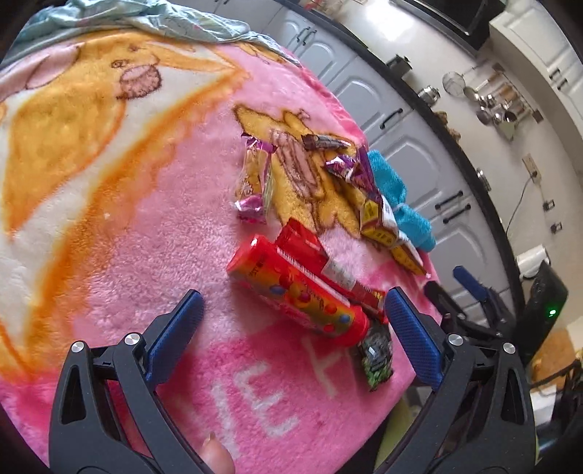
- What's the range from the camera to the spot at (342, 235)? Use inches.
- approximately 8.3 inches
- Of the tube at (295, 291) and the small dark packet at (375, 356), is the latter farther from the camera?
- yes
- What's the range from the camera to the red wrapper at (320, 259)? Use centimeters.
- approximately 15.0 centimeters
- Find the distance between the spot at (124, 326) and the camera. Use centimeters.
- approximately 7.8 centimeters
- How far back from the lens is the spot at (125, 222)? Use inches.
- approximately 3.9 inches
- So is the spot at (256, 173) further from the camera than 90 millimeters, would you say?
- yes
